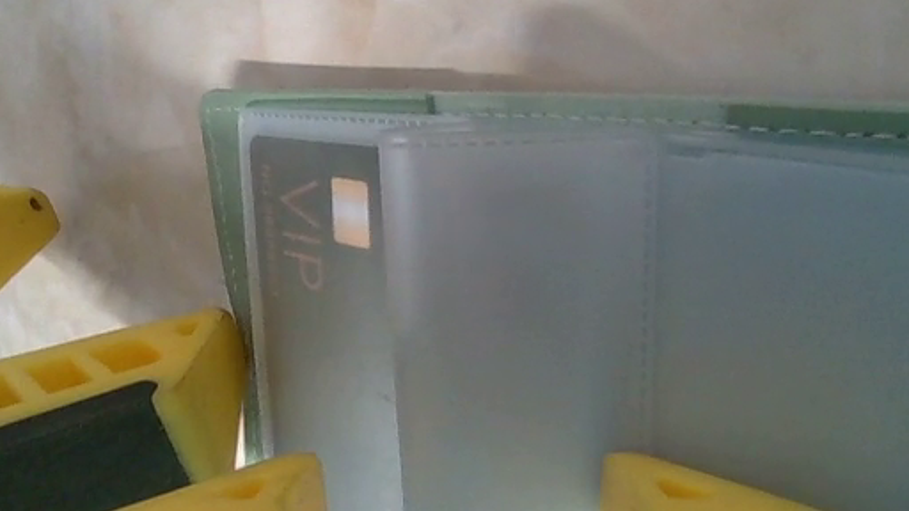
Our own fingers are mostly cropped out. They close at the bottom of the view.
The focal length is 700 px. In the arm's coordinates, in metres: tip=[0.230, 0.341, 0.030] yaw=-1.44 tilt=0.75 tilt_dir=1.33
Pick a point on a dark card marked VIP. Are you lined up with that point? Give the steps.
Dark card marked VIP: pixel (308, 359)
Where the gripper would land, going straight down: (463, 487)
Error right in the picture: about -0.046 m
Error up in the picture: about 0.002 m
Picture right, in the arm's axes = (cos(yaw), sin(yaw)) = (cos(-1.44), sin(-1.44)) = (0.130, -0.991)
Picture up, in the arm's axes = (-sin(yaw), cos(yaw)) = (0.991, 0.130)
Move = error right * picture right + error up * picture up = -0.046 * (0.130, -0.991) + 0.002 * (0.991, 0.130) = (-0.004, 0.046) m
New position = tip + move = (0.230, 0.341) + (-0.004, 0.046) = (0.226, 0.387) m
Distance to move = sqrt((-0.004)^2 + 0.046^2) = 0.046 m
Lined up (within 0.02 m)? 0.046 >= 0.02, so no
